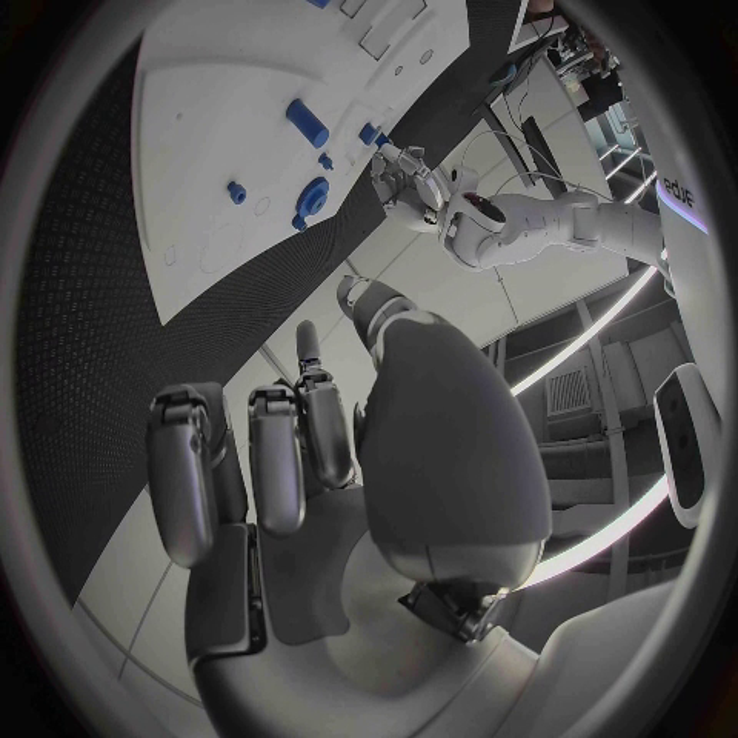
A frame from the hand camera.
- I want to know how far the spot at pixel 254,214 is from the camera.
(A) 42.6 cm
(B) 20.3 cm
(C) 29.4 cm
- (B) 20.3 cm
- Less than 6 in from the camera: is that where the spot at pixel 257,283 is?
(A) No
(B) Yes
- (A) No
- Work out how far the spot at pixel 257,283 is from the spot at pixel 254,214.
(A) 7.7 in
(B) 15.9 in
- (A) 7.7 in
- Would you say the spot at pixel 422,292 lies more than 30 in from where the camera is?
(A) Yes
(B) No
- (A) Yes
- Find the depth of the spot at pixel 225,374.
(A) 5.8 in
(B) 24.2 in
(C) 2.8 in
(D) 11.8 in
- (B) 24.2 in
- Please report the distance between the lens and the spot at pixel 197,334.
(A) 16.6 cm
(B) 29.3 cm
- (B) 29.3 cm
